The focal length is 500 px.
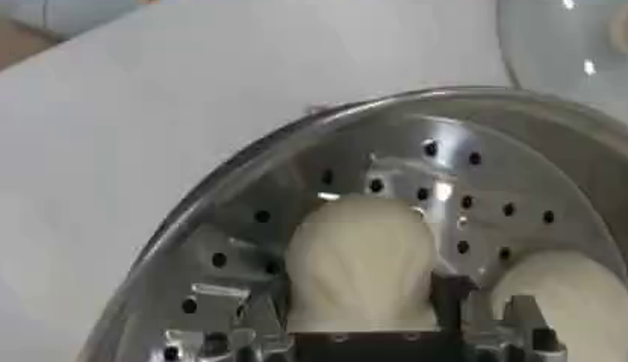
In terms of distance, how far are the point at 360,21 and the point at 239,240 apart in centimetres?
23.2

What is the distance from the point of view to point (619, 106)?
1.386ft

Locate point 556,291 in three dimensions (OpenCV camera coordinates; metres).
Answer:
(0.111, 0.051, 0.222)

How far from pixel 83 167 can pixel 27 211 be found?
0.048 m

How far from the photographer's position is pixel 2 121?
350 millimetres

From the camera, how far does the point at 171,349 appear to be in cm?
23.2

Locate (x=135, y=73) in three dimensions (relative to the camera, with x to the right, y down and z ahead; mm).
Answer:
(-129, -78, 363)

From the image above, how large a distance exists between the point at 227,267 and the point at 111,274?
0.578 ft

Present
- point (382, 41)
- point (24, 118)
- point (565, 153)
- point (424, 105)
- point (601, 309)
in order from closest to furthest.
point (424, 105), point (601, 309), point (565, 153), point (24, 118), point (382, 41)

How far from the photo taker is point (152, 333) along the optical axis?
0.226 m

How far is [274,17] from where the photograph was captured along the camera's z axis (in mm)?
377

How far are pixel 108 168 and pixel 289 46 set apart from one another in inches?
6.36

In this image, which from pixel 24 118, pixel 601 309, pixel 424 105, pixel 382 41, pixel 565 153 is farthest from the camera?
pixel 382 41

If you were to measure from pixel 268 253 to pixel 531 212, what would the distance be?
5.48 inches

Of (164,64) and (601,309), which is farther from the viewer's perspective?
(164,64)

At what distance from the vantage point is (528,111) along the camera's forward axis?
177 mm

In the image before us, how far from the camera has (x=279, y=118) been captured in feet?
1.249

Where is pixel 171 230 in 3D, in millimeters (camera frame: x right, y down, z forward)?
(-44, 15, 156)

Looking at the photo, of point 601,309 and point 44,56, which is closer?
point 601,309

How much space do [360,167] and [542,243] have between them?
0.109 m

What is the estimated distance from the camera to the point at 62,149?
1.171 ft

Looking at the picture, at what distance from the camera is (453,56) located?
402 mm
